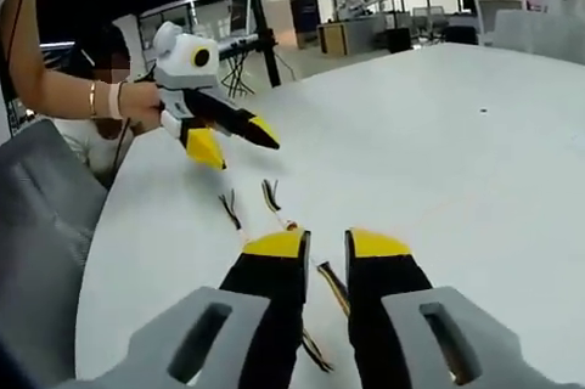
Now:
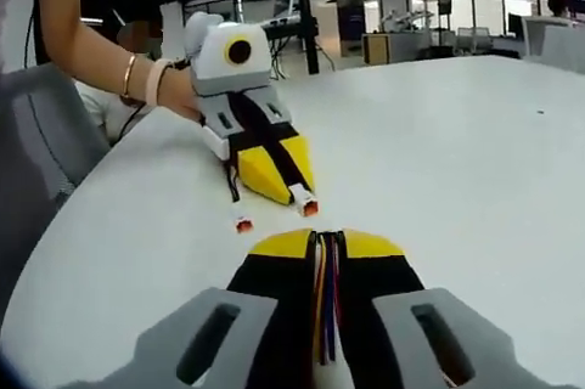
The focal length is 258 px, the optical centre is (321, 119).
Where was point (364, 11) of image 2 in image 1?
[317, 0]
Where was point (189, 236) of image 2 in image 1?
[210, 257]
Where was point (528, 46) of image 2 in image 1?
[482, 26]
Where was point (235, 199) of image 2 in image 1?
[237, 227]
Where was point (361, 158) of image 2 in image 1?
[329, 172]
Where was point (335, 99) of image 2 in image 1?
[299, 112]
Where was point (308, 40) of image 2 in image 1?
[267, 53]
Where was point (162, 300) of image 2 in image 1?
hidden
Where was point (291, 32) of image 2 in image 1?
[250, 48]
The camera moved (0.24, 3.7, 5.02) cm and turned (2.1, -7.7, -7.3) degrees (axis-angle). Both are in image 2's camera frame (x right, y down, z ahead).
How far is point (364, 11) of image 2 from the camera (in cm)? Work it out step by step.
In image 1: (317, 0)
Lens distortion: too large to triangulate
Estimated depth ≈ 522.4 cm
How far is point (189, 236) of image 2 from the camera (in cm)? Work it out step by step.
In image 1: (210, 257)
Lens distortion: too large to triangulate
Estimated depth ≈ 13.9 cm
